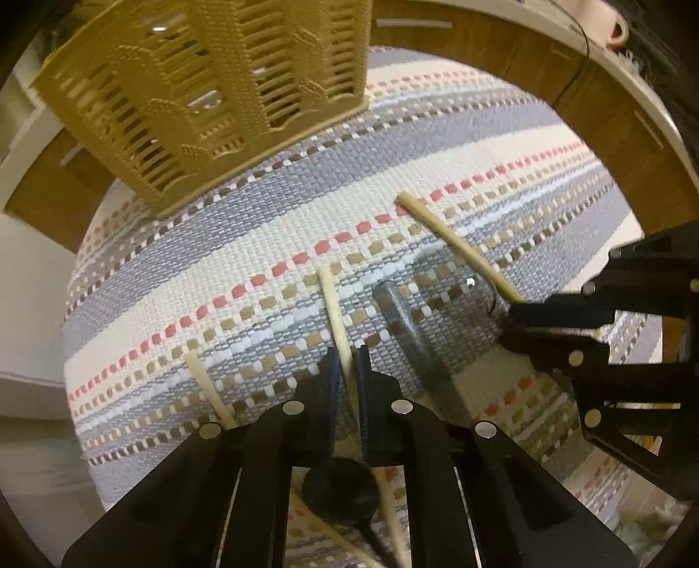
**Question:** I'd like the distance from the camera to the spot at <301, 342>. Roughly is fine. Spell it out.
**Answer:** Thirteen centimetres.

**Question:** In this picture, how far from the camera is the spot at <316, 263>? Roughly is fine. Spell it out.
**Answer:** Fourteen centimetres.

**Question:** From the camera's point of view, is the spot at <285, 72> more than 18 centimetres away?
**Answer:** No.

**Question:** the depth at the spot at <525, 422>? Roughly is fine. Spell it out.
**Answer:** Twelve centimetres.

